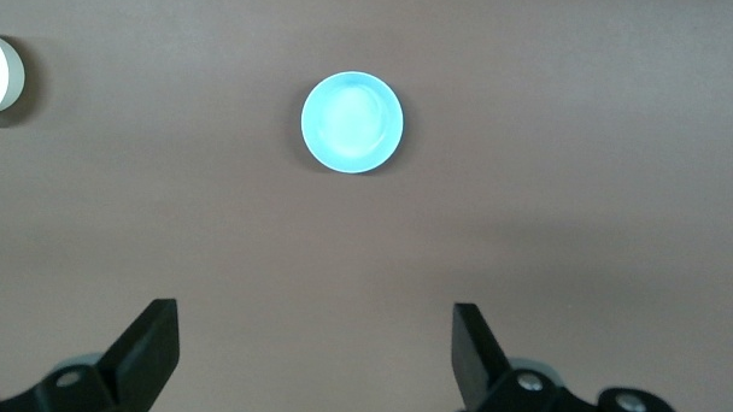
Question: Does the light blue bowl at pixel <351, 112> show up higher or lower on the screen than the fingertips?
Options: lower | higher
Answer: higher

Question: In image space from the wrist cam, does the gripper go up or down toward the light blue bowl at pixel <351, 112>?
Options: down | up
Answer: up

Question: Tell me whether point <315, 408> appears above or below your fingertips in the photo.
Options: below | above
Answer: below

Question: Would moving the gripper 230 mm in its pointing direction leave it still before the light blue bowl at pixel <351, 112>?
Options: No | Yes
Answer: Yes

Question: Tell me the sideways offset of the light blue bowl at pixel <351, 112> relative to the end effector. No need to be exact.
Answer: Right: 16 mm

